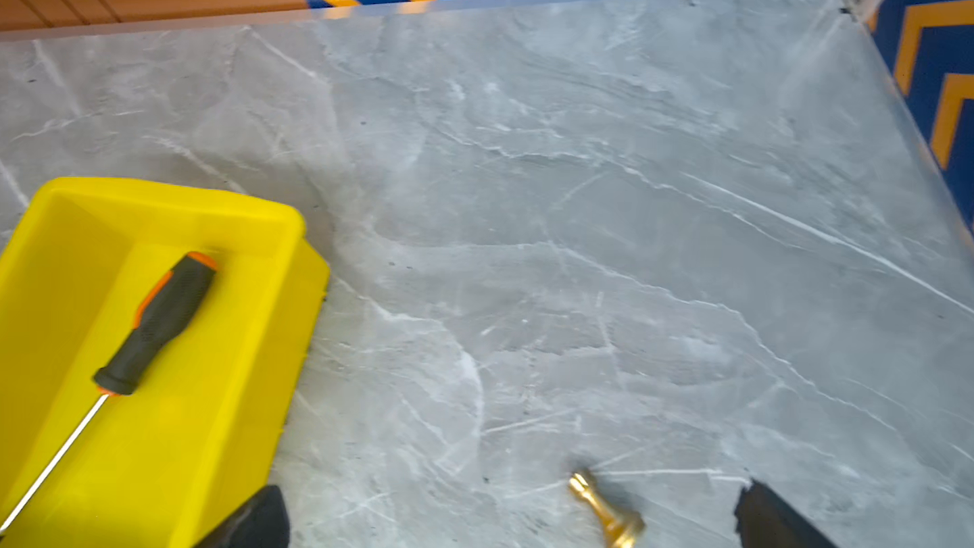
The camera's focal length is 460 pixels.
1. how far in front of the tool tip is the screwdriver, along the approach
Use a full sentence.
Projected onto the approach axis, the distance from the fingertips to the screwdriver comes to 198 millimetres.
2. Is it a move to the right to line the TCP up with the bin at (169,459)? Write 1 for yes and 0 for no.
0
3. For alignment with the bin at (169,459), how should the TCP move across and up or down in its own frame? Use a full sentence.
The in-plane displacement from the gripper axis to the bin at (169,459) amounts to 221 millimetres to the left and 160 millimetres down.
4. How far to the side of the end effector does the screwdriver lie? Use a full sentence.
The left-right offset of the screwdriver with respect to the end effector is 229 millimetres to the left.
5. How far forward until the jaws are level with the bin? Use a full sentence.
The forward distance from the fingertips along the gripper's pointing direction to the bin is 147 millimetres.
